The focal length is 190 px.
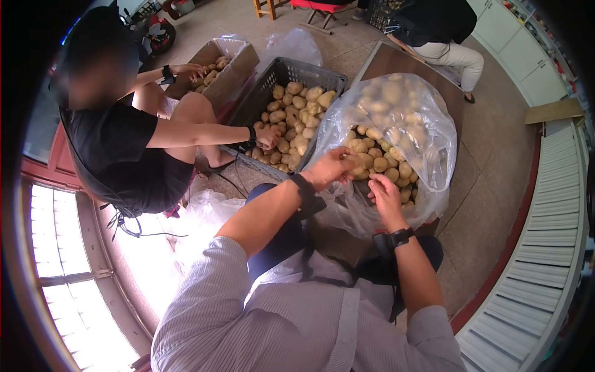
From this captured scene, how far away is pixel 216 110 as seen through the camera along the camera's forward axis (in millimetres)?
680

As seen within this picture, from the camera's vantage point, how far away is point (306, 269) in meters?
0.430

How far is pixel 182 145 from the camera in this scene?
1.557ft

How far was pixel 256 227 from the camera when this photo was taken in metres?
0.346

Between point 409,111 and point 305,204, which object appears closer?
point 305,204

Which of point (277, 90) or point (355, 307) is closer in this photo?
point (355, 307)

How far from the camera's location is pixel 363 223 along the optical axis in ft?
1.784

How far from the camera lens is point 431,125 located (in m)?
0.470

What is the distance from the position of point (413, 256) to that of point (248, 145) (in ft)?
2.063

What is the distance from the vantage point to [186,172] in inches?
23.98

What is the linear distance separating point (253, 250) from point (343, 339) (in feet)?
0.774

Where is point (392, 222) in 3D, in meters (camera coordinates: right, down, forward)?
(0.195, 0.067, 0.428)

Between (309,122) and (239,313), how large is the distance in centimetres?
73.5

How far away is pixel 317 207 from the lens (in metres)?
0.440

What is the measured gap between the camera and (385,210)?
1.435 ft

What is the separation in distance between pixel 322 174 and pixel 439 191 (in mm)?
405

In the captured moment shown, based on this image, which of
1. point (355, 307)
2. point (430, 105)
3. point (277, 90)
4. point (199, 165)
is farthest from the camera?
point (199, 165)

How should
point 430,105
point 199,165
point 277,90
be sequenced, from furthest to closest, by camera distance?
1. point 199,165
2. point 277,90
3. point 430,105

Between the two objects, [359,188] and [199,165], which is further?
[199,165]

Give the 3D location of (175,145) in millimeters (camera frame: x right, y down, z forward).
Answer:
(-423, -154, 470)

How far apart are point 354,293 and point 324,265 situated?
0.181 metres

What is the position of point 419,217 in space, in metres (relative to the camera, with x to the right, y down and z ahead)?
(0.330, 0.068, 0.515)

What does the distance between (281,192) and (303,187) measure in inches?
2.38
